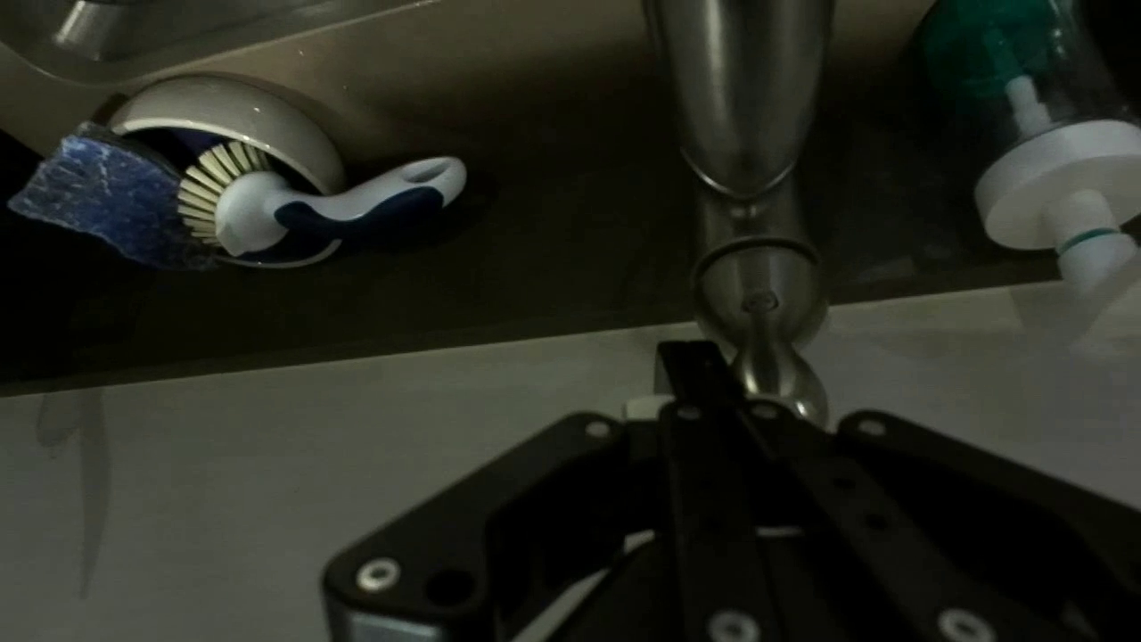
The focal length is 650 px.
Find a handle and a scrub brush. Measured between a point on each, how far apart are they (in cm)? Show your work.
Handle: pixel (410, 193), depth ≈ 36.3 cm
Scrub brush: pixel (239, 203), depth ≈ 35.9 cm
Offset in the image plane ≈ 9.3 cm
Depth offset = 36.3 − 35.9 = 0.4 cm
Distance = √(offset in the image plane² + depth offset²) = √(9.3² + 0.4²) = 9.3 cm
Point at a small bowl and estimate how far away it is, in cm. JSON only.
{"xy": [219, 108], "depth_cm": 33.9}
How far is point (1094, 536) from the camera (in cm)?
9.3
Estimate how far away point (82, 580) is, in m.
0.40
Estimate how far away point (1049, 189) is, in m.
0.25
